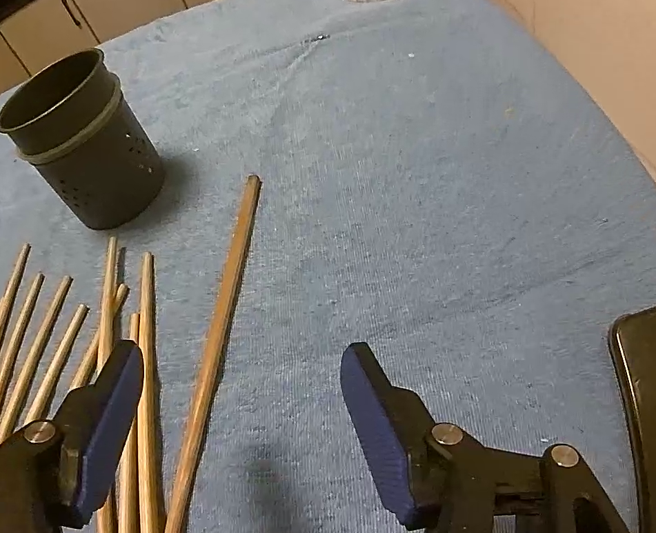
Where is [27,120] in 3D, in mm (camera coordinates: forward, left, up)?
(212, 191, 95)

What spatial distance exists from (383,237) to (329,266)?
0.03 metres

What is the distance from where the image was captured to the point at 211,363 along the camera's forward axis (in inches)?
7.40

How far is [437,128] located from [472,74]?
0.232 ft

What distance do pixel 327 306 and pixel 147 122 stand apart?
0.24m

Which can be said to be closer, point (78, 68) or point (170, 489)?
point (170, 489)

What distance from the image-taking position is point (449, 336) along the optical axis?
0.18 meters

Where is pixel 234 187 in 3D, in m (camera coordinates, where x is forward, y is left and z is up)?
(0.256, 0.058, 0.049)

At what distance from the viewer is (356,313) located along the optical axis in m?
0.20

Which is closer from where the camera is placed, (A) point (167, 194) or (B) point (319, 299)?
(B) point (319, 299)

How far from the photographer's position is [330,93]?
0.29m

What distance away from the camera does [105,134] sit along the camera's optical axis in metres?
0.21

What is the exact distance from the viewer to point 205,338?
201 mm

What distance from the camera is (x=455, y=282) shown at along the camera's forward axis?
0.641ft

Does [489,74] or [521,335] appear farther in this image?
[489,74]

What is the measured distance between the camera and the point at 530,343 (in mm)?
171

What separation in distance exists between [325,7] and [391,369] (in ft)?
1.22

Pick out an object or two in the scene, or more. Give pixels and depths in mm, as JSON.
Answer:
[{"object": "chopsticks", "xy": [56, 349], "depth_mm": 210}, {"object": "holder", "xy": [90, 156], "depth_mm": 212}]
